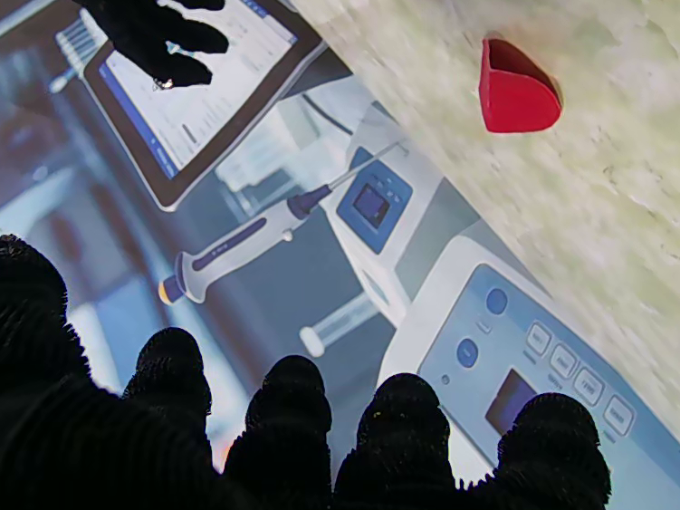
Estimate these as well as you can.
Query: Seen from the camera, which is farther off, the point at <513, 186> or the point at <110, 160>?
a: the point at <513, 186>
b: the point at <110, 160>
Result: b
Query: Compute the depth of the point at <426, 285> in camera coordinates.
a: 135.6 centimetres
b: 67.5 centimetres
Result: b
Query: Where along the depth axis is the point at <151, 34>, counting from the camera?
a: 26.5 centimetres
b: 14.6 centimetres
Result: a
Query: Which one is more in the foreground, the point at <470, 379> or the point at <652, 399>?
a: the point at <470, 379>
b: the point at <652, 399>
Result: b
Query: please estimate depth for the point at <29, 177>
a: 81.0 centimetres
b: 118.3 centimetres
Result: a
